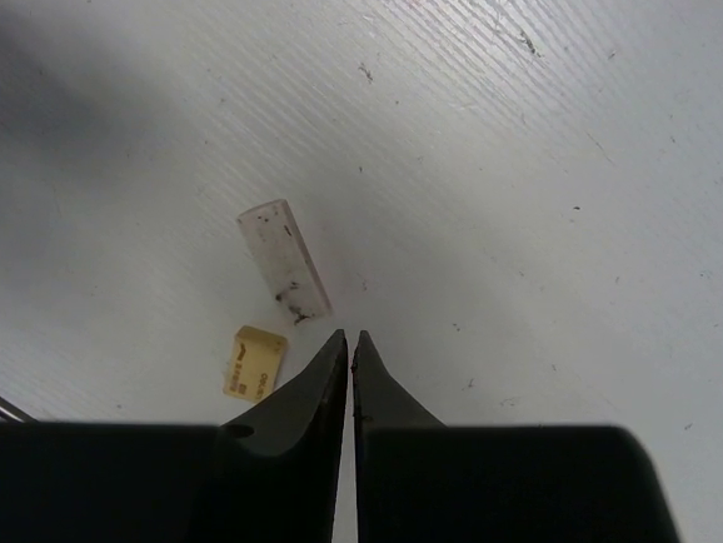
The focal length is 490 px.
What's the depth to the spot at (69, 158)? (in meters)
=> Somewhere near 0.212 meters.
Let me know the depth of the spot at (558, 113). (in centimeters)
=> The depth is 19.0 centimeters.
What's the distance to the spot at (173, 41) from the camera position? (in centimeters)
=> About 19.3 centimeters from the camera.
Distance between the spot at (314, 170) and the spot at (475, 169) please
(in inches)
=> Approximately 2.6 inches.
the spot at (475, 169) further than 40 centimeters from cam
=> No
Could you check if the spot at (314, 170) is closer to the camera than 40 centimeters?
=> Yes
